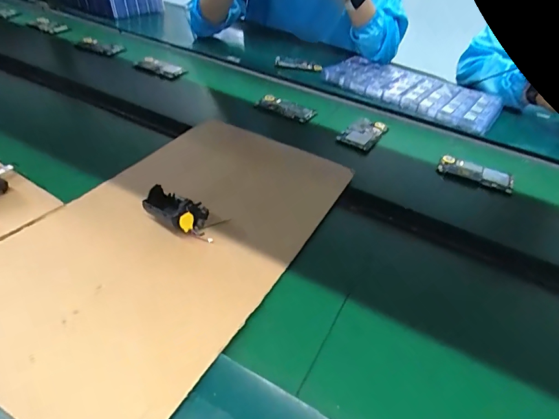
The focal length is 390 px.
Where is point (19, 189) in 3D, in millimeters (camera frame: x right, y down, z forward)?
(-373, -29, 554)

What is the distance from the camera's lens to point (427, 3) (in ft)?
5.914

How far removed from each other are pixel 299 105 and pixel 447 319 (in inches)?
19.72

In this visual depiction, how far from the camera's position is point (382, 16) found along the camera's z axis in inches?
36.09

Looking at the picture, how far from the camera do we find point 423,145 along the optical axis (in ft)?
2.379

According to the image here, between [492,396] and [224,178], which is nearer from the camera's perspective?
[492,396]

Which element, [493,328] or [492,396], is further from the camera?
[493,328]

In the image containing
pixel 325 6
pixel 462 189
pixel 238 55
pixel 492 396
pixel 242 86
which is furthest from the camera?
pixel 238 55

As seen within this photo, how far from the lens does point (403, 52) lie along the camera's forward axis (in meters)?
1.964

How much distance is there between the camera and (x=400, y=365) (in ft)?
1.341

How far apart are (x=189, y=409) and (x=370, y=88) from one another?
29.61 inches

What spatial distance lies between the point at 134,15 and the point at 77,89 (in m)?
0.352

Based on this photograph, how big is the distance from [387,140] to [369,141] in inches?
1.57

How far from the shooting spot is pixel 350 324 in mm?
422

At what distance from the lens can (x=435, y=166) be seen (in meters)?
0.687

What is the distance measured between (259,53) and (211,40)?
0.477 feet

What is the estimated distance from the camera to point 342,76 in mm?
893

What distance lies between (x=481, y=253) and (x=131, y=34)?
1090 millimetres

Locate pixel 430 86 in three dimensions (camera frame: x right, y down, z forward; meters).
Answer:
(0.353, -0.286, 0.904)

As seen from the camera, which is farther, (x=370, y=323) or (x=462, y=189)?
(x=462, y=189)

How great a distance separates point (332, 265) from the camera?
501mm

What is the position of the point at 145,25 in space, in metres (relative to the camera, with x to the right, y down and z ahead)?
(-0.402, -0.551, 1.158)

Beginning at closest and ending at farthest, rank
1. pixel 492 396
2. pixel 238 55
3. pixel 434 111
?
pixel 492 396 < pixel 434 111 < pixel 238 55
